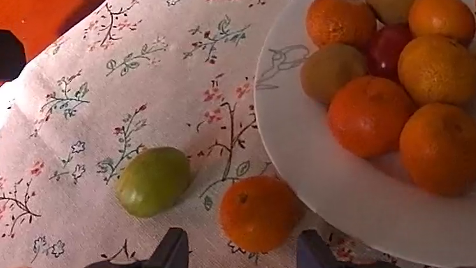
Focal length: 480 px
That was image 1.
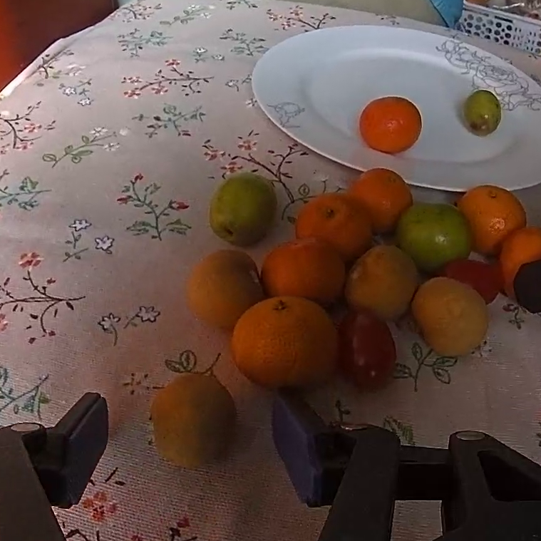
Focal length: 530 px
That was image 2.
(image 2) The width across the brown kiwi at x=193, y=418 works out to 26 millimetres.
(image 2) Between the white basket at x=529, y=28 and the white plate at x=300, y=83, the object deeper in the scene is the white basket.
